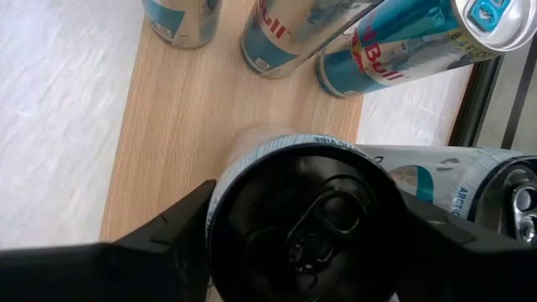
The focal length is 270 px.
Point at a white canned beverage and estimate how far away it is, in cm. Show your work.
Pixel: (306, 198)
Edge pixels: (208, 212), (405, 216)
Apparent size = sqrt((405 - 208)^2 + (216 - 212)^2) = 197 px
Physical size ≈ 5.7 cm
Distance = focal length * physical size / apparent size = 270 * 5.7 / 197 = 7.8 cm
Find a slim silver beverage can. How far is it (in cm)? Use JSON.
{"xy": [183, 19], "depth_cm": 16.0}
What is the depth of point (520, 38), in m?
0.123
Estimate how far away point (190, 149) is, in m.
0.214
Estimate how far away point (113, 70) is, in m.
0.240
